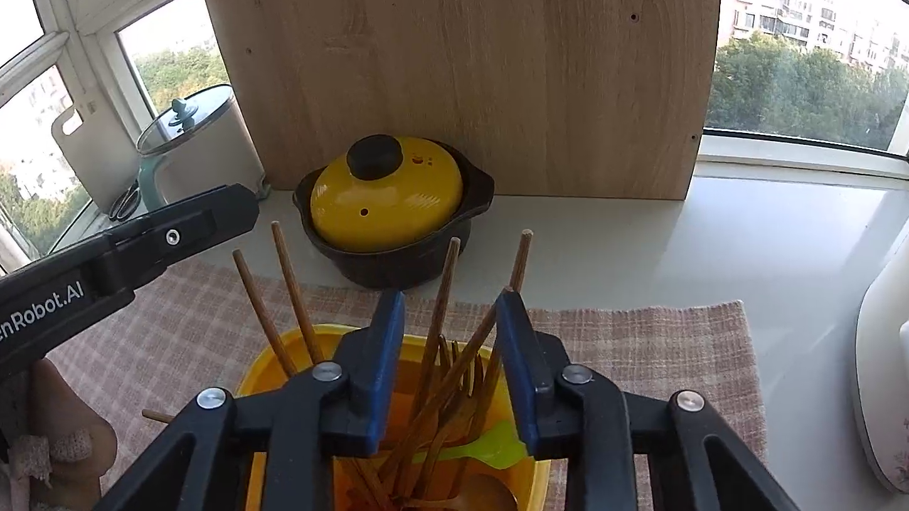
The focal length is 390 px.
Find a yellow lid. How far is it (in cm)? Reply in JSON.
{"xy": [391, 190], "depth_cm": 32.5}
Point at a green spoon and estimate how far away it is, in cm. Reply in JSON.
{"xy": [499, 448], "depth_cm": 15.1}
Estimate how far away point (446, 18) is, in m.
0.33
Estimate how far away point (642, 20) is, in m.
0.29
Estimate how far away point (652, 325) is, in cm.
28.5
